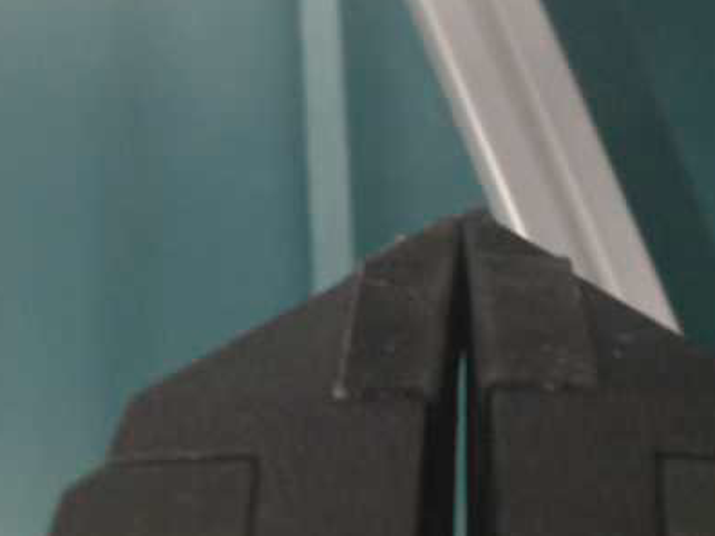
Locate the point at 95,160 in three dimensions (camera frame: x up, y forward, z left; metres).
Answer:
(0.033, 0.364, 0.080)

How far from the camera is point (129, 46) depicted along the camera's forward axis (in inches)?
14.38

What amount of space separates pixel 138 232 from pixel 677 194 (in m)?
0.17

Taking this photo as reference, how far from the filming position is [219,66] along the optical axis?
36.5cm

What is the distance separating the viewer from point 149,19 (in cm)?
36.5

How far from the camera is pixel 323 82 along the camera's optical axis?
360 millimetres

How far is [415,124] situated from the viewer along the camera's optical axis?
35.7 cm

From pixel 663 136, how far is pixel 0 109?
0.671ft

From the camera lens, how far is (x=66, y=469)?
36.1 centimetres

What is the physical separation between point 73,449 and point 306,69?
13.5 centimetres

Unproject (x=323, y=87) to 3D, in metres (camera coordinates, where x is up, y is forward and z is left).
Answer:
(0.055, 0.360, 0.011)

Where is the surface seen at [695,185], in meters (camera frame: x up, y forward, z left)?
(0.026, 0.363, -0.106)

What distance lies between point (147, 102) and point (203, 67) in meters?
0.02

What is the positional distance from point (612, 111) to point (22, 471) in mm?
211

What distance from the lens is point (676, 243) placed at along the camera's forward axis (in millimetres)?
362

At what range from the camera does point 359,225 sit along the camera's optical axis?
0.36m

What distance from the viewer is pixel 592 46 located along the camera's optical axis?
365mm

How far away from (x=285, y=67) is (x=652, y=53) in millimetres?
115
